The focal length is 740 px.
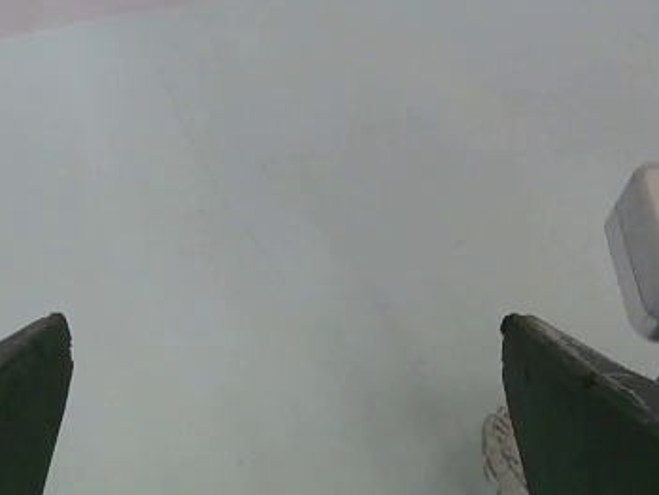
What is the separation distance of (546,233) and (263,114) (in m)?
0.248

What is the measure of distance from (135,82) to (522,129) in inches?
13.14

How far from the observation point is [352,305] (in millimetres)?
505

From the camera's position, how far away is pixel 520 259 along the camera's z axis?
53.7 cm

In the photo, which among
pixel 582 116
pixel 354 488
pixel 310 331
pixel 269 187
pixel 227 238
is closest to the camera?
pixel 354 488

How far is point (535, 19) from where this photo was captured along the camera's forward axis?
0.732 meters

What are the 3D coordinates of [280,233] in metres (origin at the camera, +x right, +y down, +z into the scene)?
(-0.037, -0.010, 0.540)

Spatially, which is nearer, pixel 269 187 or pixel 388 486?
pixel 388 486

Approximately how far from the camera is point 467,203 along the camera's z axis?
22.44 inches

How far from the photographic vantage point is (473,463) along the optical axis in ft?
1.430

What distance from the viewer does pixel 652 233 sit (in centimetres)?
19.5

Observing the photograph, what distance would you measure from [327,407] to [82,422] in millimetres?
148

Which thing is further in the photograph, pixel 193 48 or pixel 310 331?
pixel 193 48

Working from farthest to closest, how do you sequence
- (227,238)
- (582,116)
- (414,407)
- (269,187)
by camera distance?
(582,116) > (269,187) > (227,238) > (414,407)

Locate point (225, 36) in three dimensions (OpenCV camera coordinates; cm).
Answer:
(-9.7, -19.6, 68.1)

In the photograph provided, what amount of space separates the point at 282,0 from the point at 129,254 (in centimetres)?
33.5

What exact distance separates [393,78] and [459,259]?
0.207 meters

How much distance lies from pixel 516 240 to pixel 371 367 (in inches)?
6.15

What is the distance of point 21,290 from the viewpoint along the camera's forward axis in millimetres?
491

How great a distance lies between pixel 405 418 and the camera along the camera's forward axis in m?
0.453

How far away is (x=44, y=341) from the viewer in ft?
0.428

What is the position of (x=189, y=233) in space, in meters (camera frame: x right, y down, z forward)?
(-0.102, -0.010, 0.534)

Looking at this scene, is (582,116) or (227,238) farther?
(582,116)
